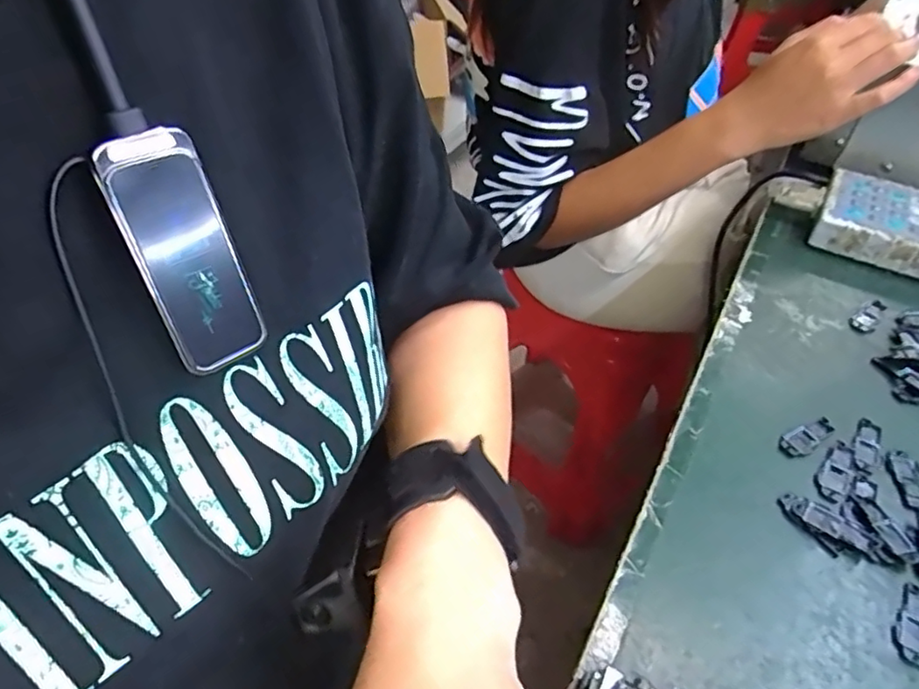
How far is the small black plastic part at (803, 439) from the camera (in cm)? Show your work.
Opposite edges: (781, 451), (832, 426)
Physical size ≈ 3.4 cm
Size in the image = √((832 - 781)² + (451 - 426)²) = 57 px
Focal length ≈ 600 px
Distance = focal length · physical size / size in the image = 600 · 3.4 / 57 = 35.8 cm
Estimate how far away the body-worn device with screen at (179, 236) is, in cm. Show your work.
Opposite edges: (132, 134), (238, 357)
Physical size ≈ 6.8 cm
Size in the image = √((238 - 132)² + (357 - 134)²) = 247 px
Distance = focal length · physical size / size in the image = 600 · 6.8 / 247 = 16.5 cm
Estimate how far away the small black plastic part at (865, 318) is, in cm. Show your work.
Opposite edges: (882, 303), (855, 330)
Physical size ≈ 2.8 cm
Size in the image = √((882 - 855)² + (330 - 303)²) = 38 px
Distance = focal length · physical size / size in the image = 600 · 2.8 / 38 = 44.2 cm
